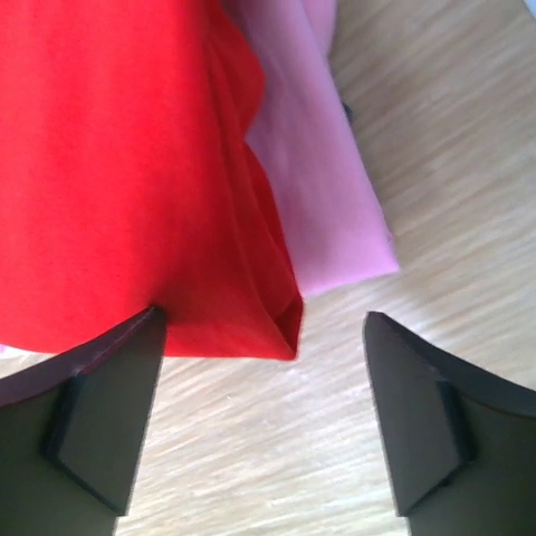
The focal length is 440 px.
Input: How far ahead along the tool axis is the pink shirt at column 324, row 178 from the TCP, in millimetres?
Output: I'd say 58 millimetres.
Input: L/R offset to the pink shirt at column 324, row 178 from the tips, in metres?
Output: Probably 0.024 metres right.
